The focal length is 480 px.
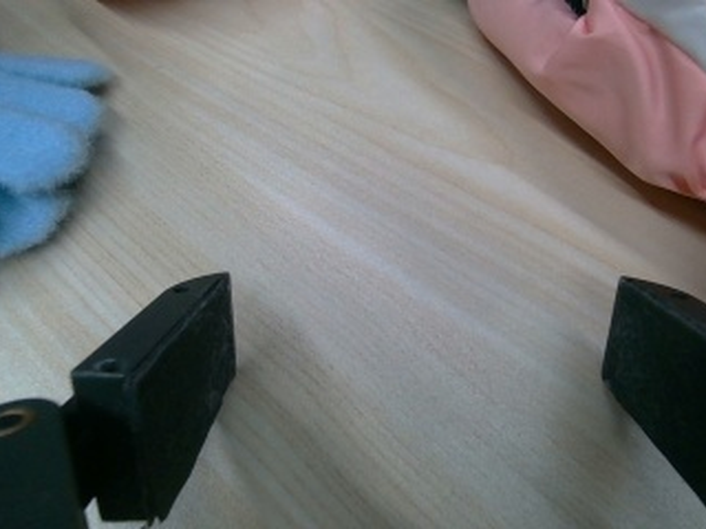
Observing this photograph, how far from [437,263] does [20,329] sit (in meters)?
0.097

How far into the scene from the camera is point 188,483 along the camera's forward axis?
0.094 metres

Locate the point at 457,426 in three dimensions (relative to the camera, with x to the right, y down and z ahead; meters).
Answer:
(0.022, 0.033, 0.097)

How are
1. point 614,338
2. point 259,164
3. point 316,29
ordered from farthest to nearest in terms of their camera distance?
point 316,29 > point 259,164 > point 614,338

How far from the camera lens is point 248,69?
0.151 meters

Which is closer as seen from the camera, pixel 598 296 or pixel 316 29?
pixel 598 296

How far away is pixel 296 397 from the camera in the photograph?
102mm

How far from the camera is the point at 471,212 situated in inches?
4.84

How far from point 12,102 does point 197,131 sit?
46mm

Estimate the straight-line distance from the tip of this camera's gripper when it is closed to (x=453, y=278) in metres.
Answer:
0.011

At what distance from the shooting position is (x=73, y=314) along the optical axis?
0.113 m

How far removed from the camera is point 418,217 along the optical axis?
0.123m

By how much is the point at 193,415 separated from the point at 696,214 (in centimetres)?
12.8

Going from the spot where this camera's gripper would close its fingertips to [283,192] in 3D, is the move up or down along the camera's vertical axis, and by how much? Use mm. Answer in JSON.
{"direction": "up", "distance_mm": 25}

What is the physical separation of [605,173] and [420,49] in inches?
2.76

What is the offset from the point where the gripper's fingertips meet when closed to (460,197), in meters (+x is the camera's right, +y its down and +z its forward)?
(0.015, -0.024, 0.013)

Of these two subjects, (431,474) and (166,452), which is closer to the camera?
(166,452)

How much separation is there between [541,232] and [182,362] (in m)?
0.090

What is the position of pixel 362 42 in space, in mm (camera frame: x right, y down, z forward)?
(3, -73, 156)

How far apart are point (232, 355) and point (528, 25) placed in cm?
10.8

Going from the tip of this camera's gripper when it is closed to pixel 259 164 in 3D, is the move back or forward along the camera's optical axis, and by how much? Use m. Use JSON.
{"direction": "forward", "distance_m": 0.021}

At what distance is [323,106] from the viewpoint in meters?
0.143

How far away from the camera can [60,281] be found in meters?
0.117

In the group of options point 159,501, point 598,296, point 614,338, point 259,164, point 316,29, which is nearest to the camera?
point 159,501

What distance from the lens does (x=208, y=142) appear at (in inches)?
5.40

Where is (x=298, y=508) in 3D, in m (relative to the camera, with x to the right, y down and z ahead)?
(-0.010, 0.046, 0.091)

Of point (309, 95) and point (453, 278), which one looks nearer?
point (453, 278)
